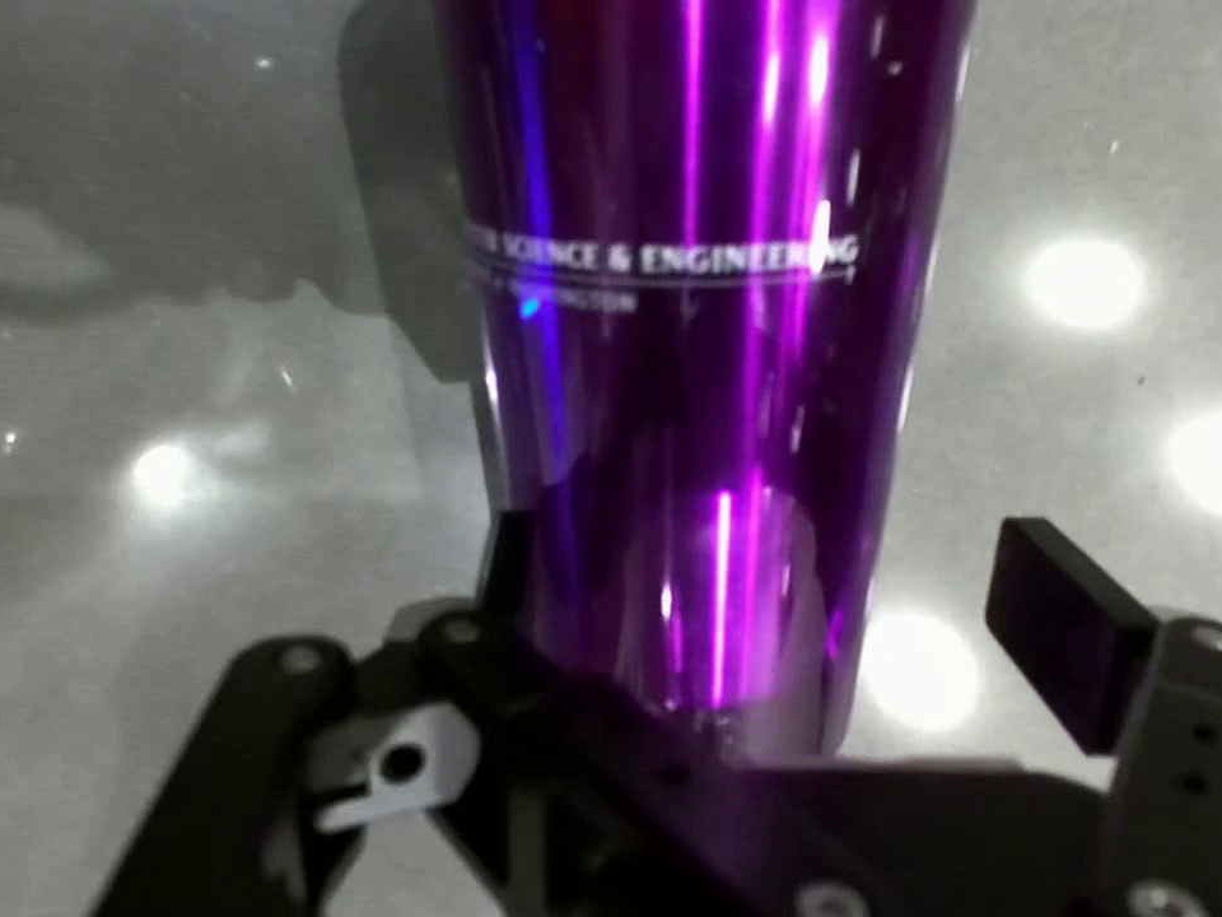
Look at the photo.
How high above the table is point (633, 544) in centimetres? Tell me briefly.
It's 8.5cm up.

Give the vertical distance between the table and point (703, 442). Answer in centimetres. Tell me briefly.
It's 9.0cm up.

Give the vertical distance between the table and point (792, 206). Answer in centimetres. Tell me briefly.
It's 9.5cm up.

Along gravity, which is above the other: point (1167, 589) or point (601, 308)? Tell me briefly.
It's point (601, 308).

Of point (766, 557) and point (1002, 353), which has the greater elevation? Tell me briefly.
Point (766, 557) is higher.

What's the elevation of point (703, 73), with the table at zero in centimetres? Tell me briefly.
It's 9.7cm up.

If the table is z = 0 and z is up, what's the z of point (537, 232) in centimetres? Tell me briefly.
It's 8.5cm up.

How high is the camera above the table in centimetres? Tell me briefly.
It's 20.5cm up.

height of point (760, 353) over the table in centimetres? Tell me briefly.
Its height is 9.2cm.

